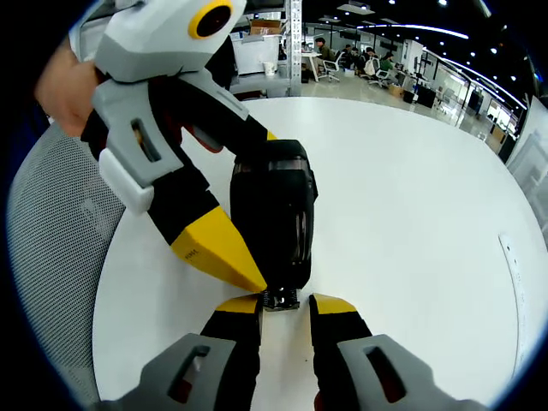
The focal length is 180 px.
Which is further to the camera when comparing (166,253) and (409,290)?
(166,253)

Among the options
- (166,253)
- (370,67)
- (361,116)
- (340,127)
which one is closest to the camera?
(166,253)

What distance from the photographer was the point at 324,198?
0.18m

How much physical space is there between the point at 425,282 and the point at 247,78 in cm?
114.1

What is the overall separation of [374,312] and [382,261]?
45 millimetres

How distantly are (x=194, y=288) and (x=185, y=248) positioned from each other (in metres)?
0.09

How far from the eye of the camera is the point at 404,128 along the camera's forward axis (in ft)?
0.97

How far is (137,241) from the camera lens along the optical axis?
15.7cm

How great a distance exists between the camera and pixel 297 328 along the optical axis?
0.11m

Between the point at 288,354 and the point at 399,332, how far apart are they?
0.287ft

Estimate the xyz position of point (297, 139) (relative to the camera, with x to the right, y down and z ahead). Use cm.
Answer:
(2.5, -10.7, 25.8)

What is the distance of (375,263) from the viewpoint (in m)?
0.14

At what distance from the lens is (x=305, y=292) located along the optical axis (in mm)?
126

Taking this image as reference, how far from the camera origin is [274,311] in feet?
0.37

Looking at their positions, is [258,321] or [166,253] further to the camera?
[166,253]

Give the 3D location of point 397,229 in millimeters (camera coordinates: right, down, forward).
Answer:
(116, 20, 153)

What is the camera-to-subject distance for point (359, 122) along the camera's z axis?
29.8 cm
